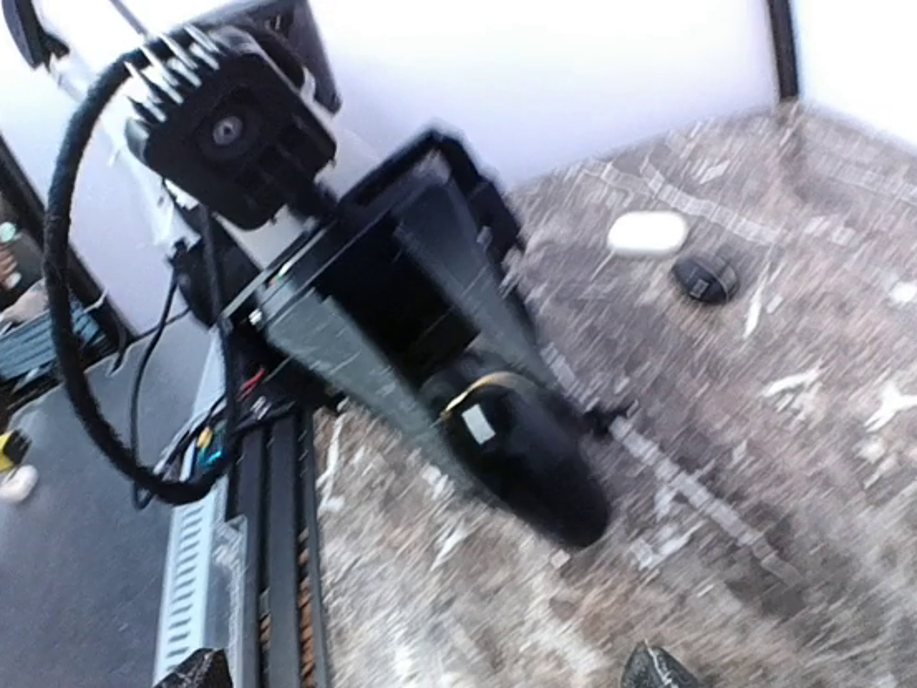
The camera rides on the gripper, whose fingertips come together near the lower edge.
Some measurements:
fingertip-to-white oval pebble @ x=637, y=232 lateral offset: right 0.178 m
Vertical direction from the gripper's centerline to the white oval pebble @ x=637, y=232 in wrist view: up
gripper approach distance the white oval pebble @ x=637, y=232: 0.401 m
